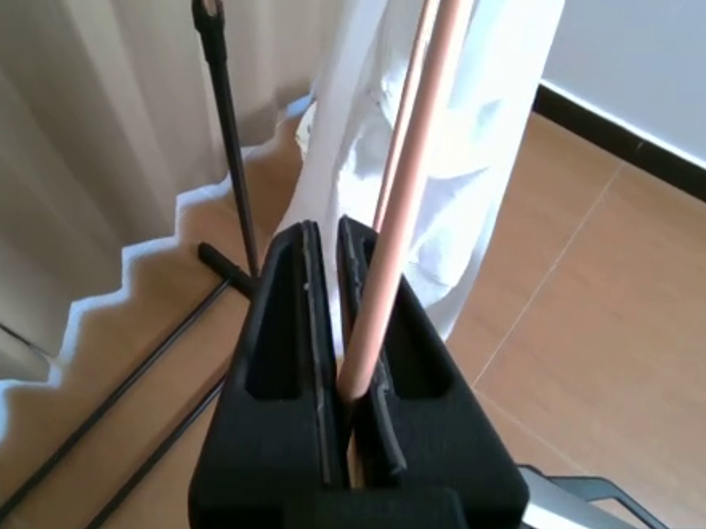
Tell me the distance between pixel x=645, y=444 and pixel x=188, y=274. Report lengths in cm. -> I get 104.5 cm.
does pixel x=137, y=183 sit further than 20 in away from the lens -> yes
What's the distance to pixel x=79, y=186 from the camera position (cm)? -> I'd say 91.0 cm.
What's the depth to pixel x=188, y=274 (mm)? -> Around 1237 mm.
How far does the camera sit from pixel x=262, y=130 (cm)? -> Approximately 137.9 cm.
